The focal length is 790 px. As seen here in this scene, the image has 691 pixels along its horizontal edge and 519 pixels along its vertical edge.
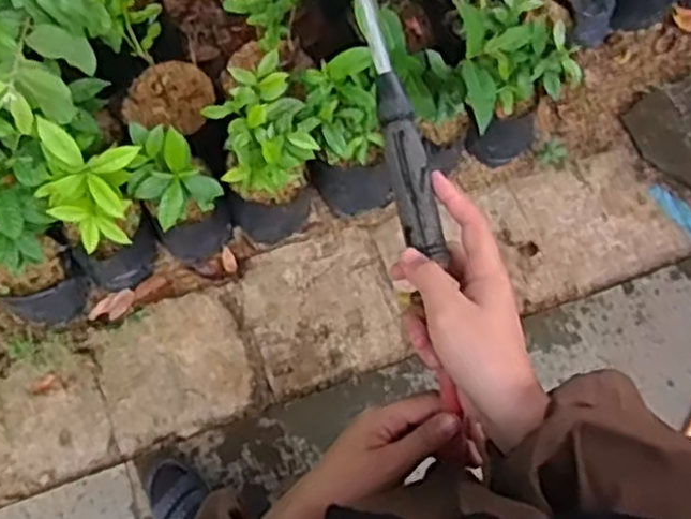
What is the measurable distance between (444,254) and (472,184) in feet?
4.16

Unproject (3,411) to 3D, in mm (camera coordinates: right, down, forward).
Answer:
(-661, 293, 1497)

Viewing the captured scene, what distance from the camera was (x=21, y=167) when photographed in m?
1.29

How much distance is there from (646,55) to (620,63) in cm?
7.2

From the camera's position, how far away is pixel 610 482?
1.411ft

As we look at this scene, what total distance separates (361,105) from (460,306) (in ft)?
3.47

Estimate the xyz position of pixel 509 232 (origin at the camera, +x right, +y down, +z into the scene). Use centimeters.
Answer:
(35.2, -5.9, 171.1)

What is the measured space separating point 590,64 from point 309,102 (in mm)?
802

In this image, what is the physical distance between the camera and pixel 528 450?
420mm

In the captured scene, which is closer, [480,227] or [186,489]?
[480,227]

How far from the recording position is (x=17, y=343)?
1541mm

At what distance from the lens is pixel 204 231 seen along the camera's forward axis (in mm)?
1615

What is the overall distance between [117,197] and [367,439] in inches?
36.23

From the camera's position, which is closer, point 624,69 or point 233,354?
point 233,354

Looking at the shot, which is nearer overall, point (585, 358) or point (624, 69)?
point (585, 358)

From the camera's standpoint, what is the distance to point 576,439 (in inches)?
16.92

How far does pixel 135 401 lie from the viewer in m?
1.52

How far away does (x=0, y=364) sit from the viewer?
5.007ft

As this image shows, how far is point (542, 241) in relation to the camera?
170.8 cm

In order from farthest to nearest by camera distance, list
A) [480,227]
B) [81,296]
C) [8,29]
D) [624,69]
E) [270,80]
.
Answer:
[624,69]
[81,296]
[270,80]
[8,29]
[480,227]

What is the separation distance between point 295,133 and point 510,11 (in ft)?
1.53

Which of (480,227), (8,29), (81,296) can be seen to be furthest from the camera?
(81,296)

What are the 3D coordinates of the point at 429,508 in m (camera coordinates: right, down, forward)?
(0.046, 0.137, 0.436)
